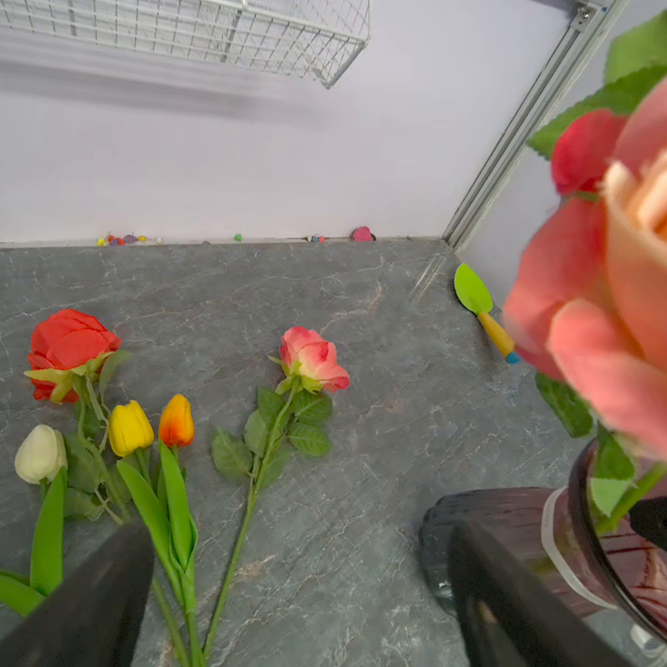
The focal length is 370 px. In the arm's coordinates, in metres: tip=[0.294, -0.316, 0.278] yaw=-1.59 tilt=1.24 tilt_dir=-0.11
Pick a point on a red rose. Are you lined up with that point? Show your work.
Red rose: at (73, 339)
Going straight down, the gripper lands at: (203, 651)
Gap right in the image ≈ -0.162 m
Gap up in the image ≈ 0.210 m
Image right, in the arm's axes = (cos(yaw), sin(yaw)) = (cos(-1.59), sin(-1.59)) = (-0.019, -1.000)
Image up, in the arm's axes = (-sin(yaw), cos(yaw)) = (1.000, -0.019)
Move = gap right × image right + gap up × image up = -0.162 × (-0.019, -1.000) + 0.210 × (1.000, -0.019) = (0.213, 0.158) m
Target = tip + move = (0.294, -0.316) + (0.213, 0.158) = (0.507, -0.158) m
Length of the move = √(0.213² + 0.158²) = 0.265 m
Lined up (within 0.02 m)? 0.265 ≥ 0.02, so no
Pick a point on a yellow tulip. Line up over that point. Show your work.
Yellow tulip: at (128, 424)
Going straight down, the gripper lands at: (203, 651)
Gap right in the image ≈ -0.093 m
Gap up in the image ≈ 0.144 m
Image right, in the arm's axes = (cos(yaw), sin(yaw)) = (cos(-1.59), sin(-1.59)) = (-0.019, -1.000)
Image up, in the arm's axes = (-sin(yaw), cos(yaw)) = (1.000, -0.019)
Move = gap right × image right + gap up × image up = -0.093 × (-0.019, -1.000) + 0.144 × (1.000, -0.019) = (0.146, 0.090) m
Target = tip + move = (0.294, -0.316) + (0.146, 0.090) = (0.440, -0.226) m
Length of the move = √(0.146² + 0.090²) = 0.172 m
Lined up already (within 0.02 m)? 0.172 ≥ 0.02, so no
